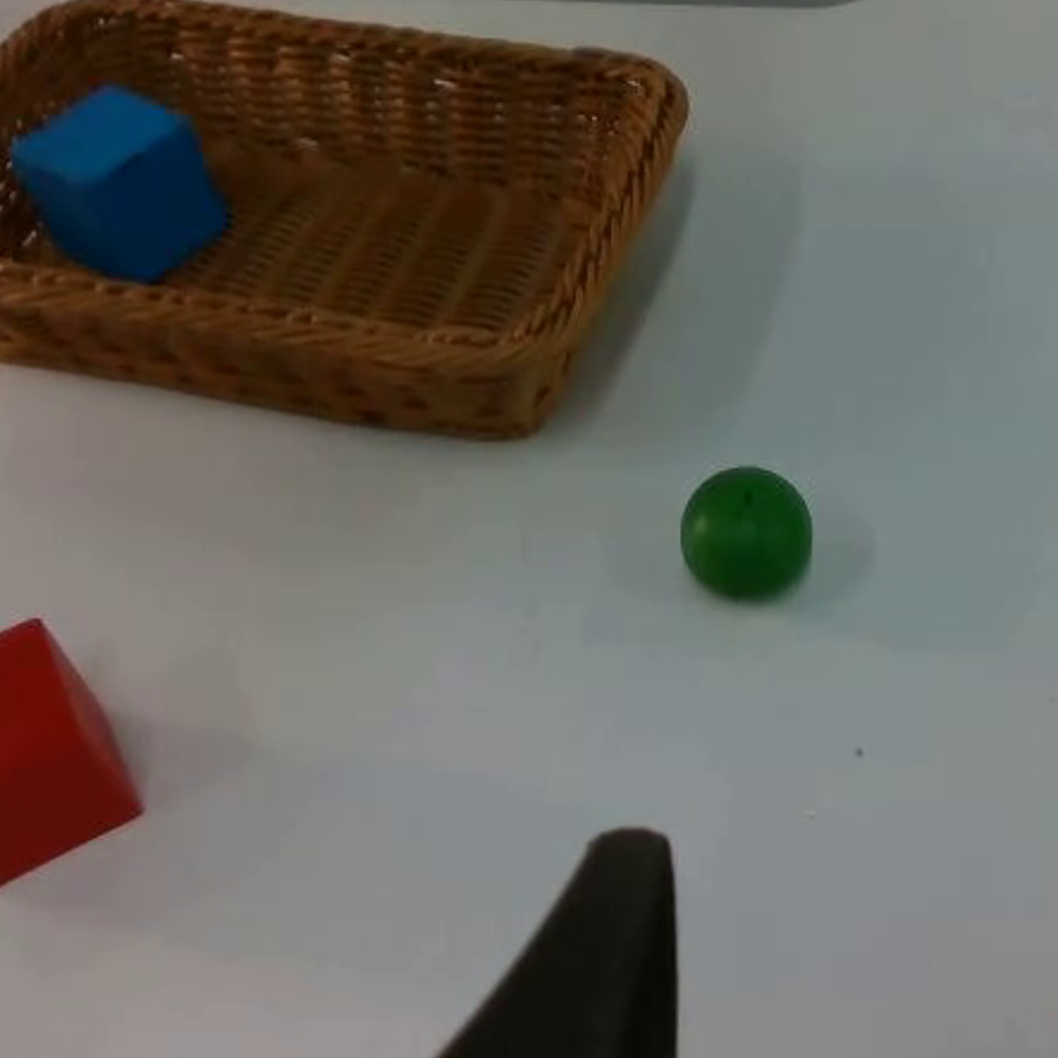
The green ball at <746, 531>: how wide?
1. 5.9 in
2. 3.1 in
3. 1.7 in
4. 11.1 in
3. 1.7 in
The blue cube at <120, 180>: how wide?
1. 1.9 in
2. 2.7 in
2. 2.7 in
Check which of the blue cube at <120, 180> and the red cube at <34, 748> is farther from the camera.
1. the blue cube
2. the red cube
1. the blue cube
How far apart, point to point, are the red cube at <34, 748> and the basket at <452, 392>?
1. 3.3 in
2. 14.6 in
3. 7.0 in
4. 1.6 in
3. 7.0 in
